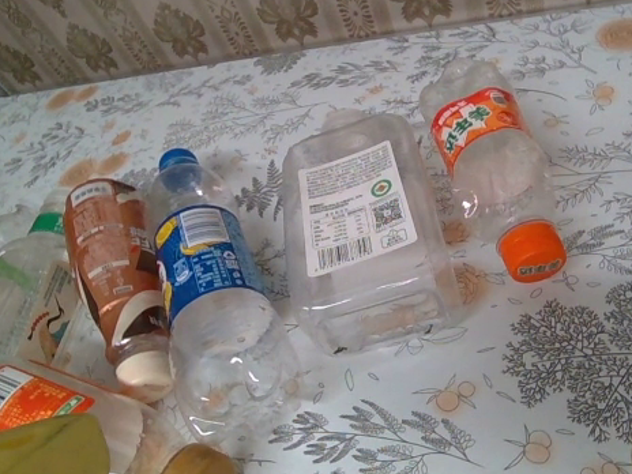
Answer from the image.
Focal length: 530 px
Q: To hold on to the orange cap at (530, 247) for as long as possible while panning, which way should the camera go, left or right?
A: right
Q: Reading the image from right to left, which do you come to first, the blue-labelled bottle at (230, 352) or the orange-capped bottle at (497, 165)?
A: the orange-capped bottle
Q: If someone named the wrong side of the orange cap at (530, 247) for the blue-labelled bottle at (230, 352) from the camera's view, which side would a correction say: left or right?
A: left
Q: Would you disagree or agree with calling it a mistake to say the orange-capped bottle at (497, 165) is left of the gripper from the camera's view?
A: agree
